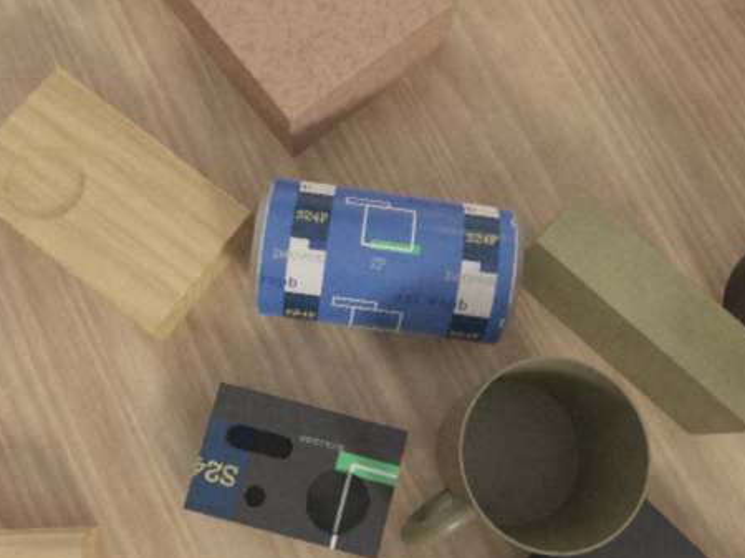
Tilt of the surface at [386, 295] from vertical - 50 deg
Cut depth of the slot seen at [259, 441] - 1.6cm
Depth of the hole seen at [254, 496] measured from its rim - 0.6cm
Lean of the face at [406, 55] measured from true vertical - 0 deg
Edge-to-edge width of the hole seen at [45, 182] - 3.8cm
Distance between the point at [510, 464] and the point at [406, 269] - 11.7cm
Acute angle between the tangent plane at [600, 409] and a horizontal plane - 88 deg
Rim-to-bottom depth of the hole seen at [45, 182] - 0.3cm
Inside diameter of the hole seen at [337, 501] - 3.0cm
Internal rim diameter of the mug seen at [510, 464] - 7.5cm
